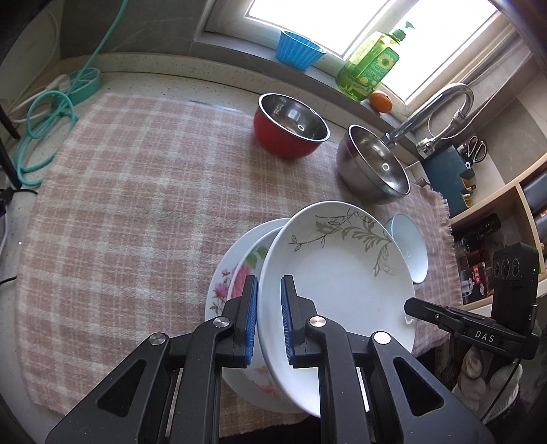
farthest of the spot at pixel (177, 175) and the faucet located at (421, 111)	faucet located at (421, 111)
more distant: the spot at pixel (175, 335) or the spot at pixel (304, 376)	spot at pixel (175, 335)
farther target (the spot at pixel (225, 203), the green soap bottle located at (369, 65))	green soap bottle located at (369, 65)
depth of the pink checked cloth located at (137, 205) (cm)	17.9
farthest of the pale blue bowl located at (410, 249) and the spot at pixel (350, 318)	pale blue bowl located at (410, 249)
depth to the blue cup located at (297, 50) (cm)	31.9
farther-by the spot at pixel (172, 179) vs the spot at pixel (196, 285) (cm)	3.0
